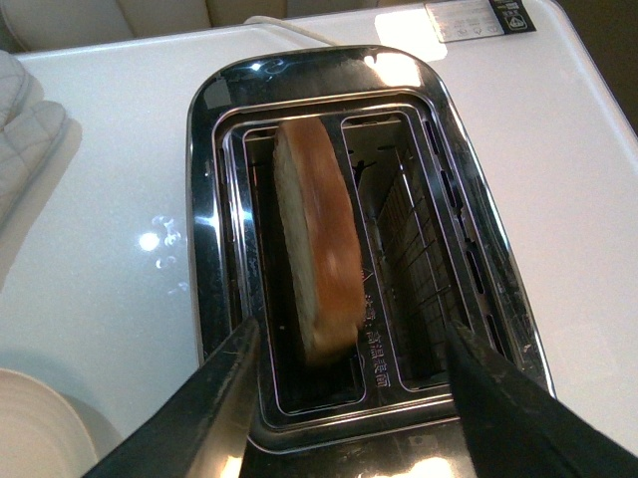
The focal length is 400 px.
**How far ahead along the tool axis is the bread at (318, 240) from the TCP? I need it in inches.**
2.3

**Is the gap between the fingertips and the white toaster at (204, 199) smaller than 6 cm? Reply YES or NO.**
NO

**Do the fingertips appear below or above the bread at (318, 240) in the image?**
below

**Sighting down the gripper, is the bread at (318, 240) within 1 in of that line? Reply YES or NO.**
YES

